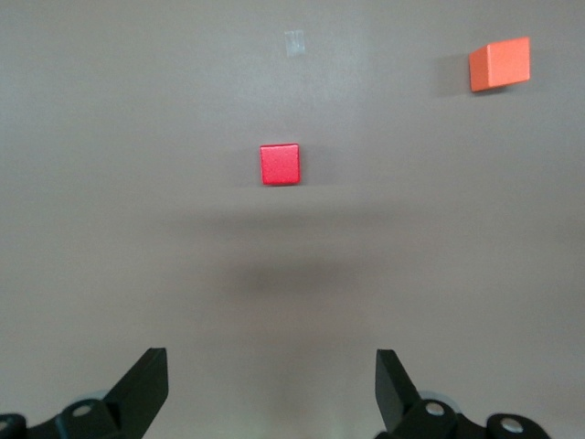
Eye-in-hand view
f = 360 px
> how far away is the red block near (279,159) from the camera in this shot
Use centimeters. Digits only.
45.1
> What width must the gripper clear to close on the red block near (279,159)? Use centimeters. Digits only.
4.9
